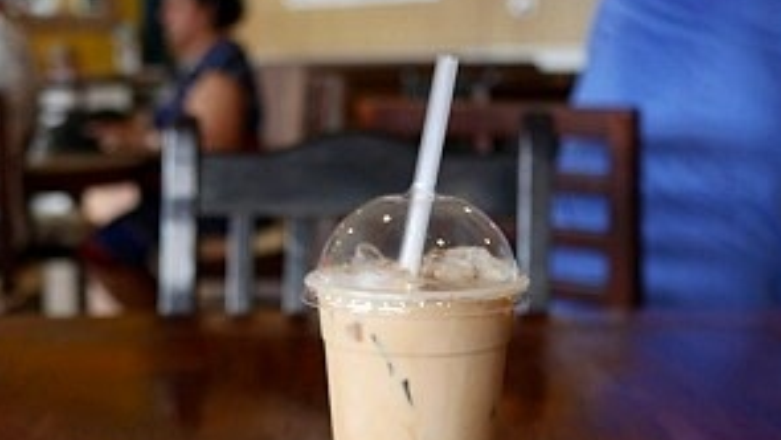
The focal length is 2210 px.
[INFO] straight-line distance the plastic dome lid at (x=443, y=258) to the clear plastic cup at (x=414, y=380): 53 millimeters.
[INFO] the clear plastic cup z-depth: 920 millimeters.
